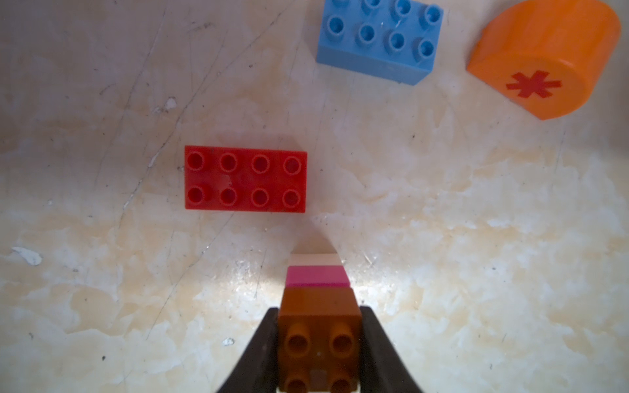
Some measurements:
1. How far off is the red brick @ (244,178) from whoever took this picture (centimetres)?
11.6 cm.
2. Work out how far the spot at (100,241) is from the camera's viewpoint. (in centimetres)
13.2 cm.
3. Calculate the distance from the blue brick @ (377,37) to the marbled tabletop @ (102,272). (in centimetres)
20.5 cm.
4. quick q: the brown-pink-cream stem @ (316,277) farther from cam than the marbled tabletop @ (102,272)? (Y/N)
N.
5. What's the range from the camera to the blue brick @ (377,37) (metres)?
0.118 m.
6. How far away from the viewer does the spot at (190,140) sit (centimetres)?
13.2 cm.
